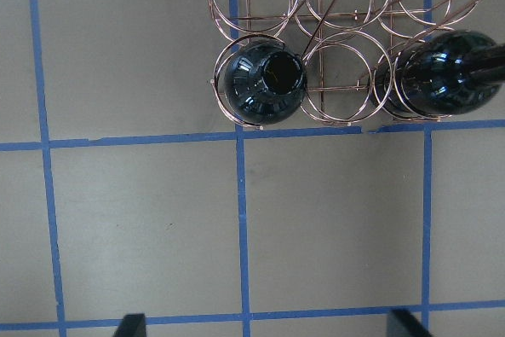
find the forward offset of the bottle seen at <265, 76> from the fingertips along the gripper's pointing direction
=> Something like 87 millimetres.
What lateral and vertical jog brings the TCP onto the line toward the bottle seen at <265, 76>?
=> 6 millimetres to the right and 110 millimetres up should do it.
